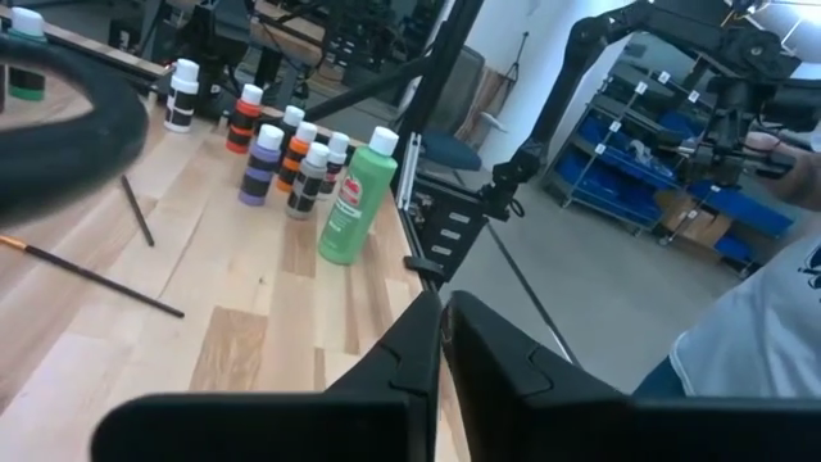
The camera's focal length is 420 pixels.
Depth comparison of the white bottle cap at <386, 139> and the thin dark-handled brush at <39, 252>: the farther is the white bottle cap.
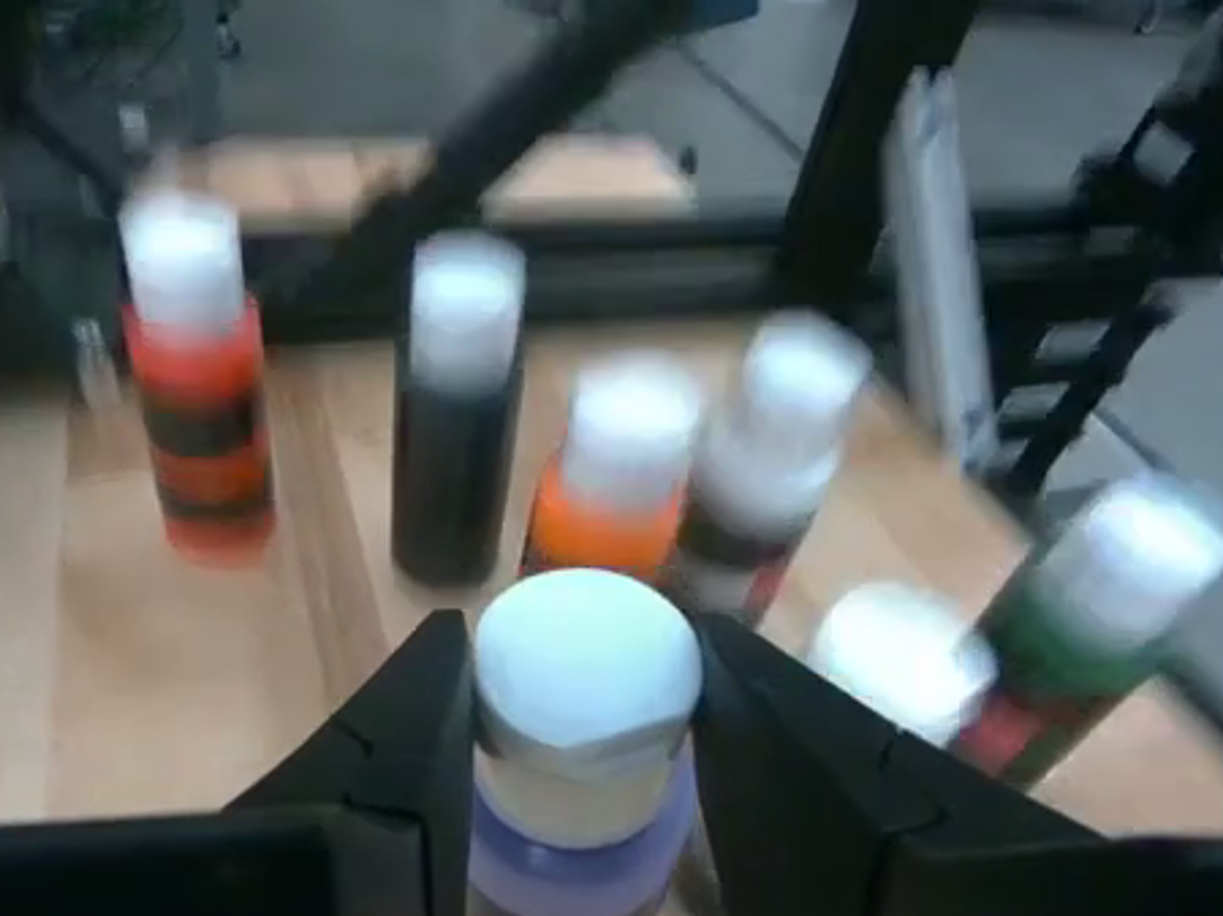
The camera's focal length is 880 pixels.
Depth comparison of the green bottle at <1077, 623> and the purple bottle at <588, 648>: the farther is the green bottle.
